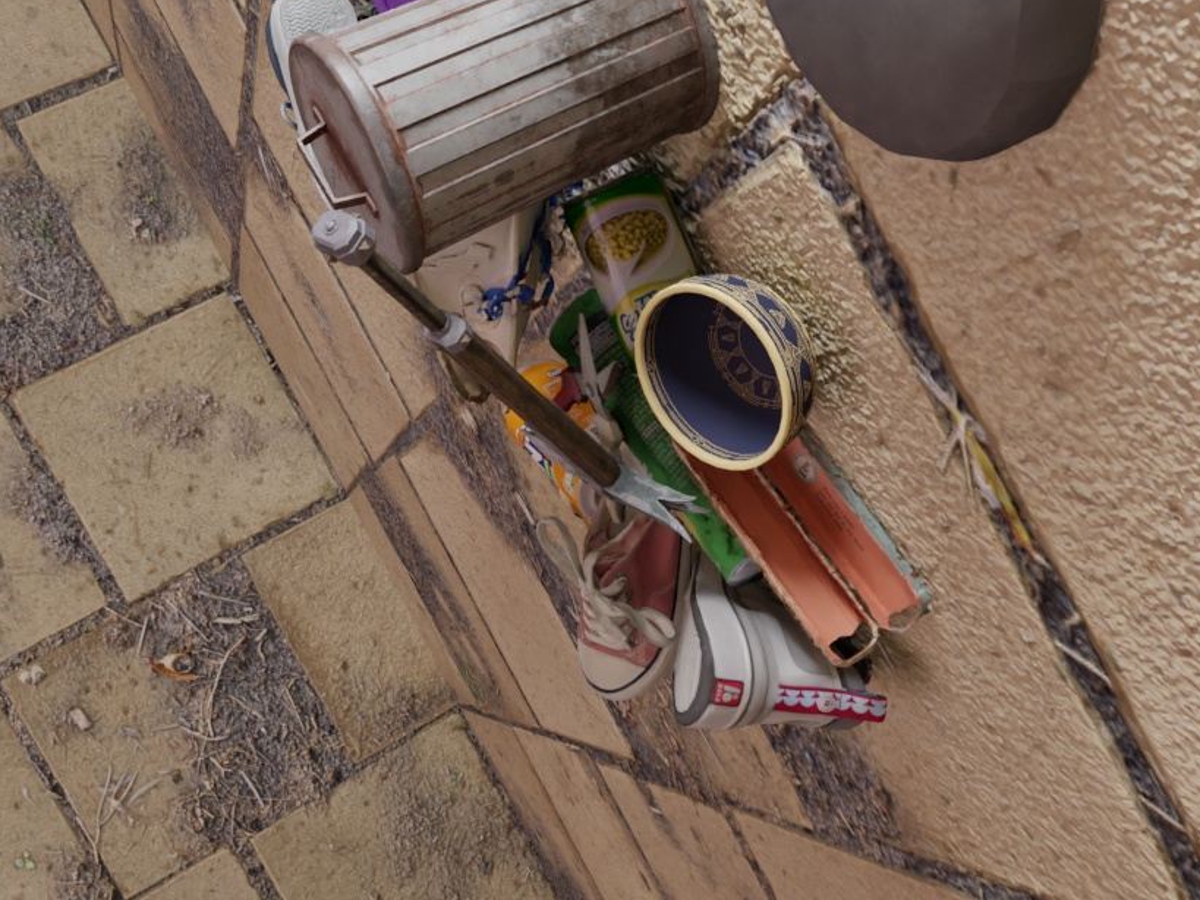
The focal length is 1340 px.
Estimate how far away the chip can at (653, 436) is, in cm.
90.3
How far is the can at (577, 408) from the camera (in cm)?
109.3
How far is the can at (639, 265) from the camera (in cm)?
83.5
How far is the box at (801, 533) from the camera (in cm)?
81.6
